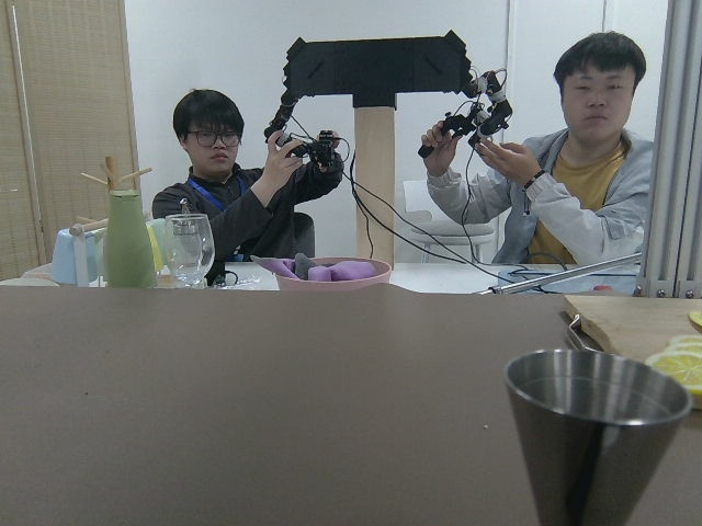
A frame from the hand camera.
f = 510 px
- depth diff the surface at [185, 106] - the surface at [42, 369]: 0.9 metres
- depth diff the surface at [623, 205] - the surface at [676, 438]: 0.9 metres
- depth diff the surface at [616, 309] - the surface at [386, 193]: -0.7 metres
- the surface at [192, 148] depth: 1.4 metres
